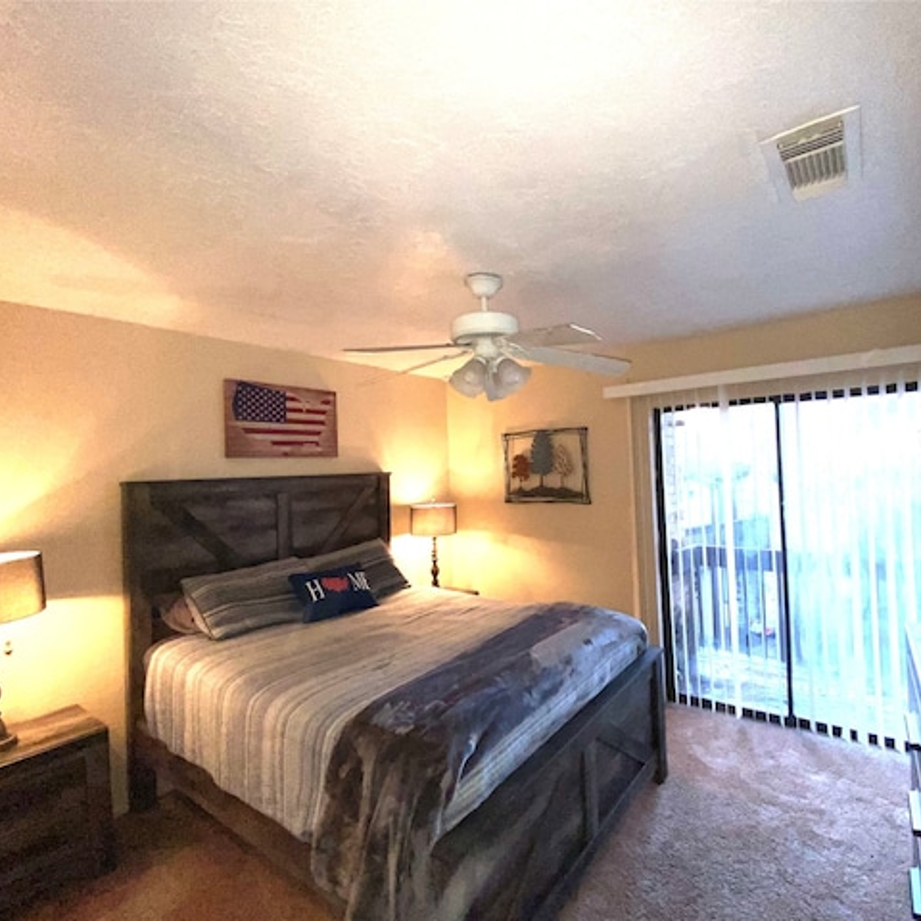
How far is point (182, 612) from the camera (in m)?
2.59
